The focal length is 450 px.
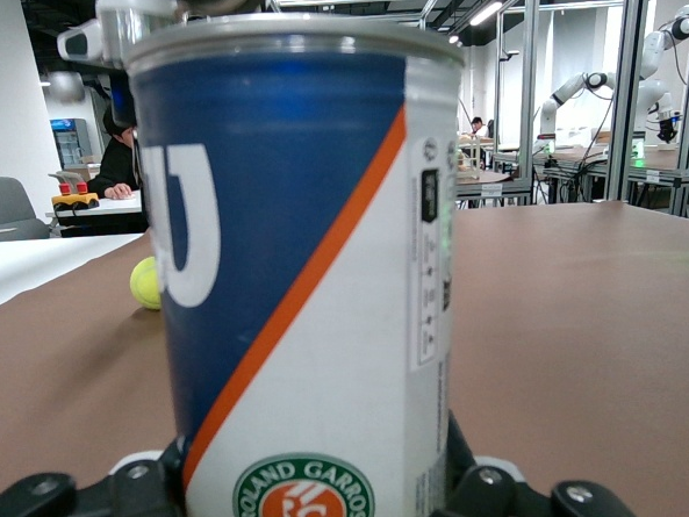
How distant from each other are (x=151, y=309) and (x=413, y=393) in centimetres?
54.8

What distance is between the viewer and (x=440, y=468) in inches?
4.27

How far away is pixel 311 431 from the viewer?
91 millimetres

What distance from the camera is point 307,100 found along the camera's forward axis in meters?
0.078

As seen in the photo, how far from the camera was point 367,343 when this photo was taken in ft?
0.290

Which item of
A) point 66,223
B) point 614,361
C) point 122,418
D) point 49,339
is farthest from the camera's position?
point 66,223

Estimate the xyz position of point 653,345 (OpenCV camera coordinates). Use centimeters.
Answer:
(28.0, 7.9, 39.6)

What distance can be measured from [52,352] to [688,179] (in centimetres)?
210.9

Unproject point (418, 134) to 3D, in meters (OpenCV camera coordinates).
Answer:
(0.014, -0.024, 0.086)

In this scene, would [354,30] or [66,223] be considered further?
[66,223]

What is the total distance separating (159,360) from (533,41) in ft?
6.312

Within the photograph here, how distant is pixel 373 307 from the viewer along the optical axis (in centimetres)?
8.8

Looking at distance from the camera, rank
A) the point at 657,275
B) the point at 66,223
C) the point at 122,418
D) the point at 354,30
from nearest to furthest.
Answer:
the point at 354,30 → the point at 122,418 → the point at 657,275 → the point at 66,223

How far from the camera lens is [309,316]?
3.39 inches

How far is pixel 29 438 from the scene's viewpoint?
12.75 inches

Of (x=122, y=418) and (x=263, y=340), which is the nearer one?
(x=263, y=340)

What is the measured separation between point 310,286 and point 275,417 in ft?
0.094

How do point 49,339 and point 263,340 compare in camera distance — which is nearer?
point 263,340

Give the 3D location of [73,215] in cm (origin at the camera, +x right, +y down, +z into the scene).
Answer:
(-104.6, -16.6, 175.8)

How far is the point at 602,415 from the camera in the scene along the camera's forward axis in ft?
0.999

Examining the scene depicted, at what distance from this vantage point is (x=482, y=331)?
451 mm

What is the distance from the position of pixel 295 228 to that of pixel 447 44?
0.046 m
